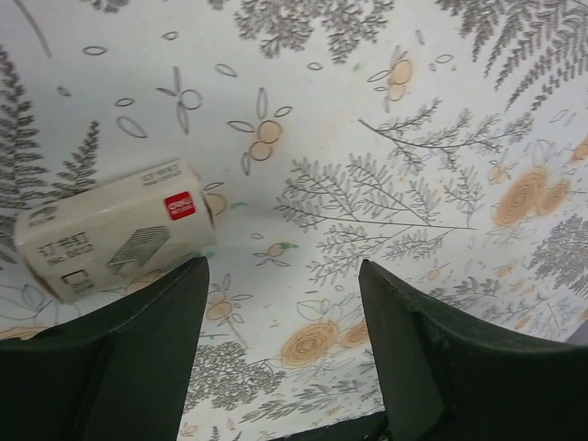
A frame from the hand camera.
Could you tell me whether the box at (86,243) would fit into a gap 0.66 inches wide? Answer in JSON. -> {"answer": false}
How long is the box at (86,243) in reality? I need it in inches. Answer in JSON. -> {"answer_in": 2.2}
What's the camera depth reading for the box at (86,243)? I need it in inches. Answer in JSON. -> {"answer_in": 4.3}
